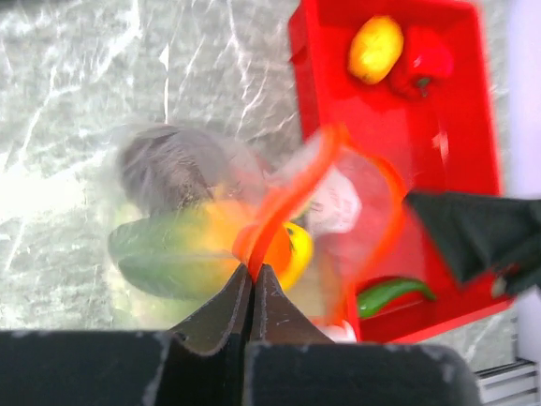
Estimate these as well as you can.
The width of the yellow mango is 2.4 inches.
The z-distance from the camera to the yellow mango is 17.9 inches.
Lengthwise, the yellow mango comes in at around 3.4 inches.
